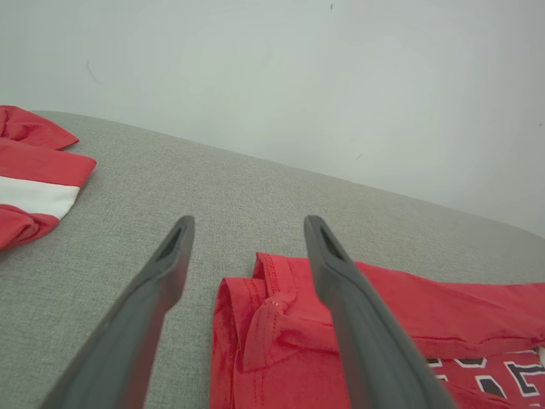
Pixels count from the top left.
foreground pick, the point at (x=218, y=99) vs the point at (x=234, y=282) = the point at (x=234, y=282)
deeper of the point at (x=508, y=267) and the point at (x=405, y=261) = the point at (x=508, y=267)
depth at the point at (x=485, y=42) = 53.2cm
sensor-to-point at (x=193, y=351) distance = 15.3cm
